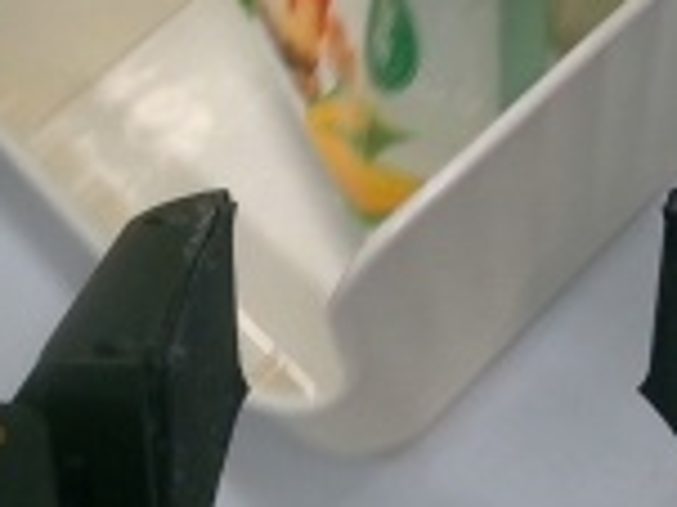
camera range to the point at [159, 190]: 0.28 metres
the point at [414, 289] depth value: 0.16 metres
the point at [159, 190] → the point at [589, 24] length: 0.13 metres
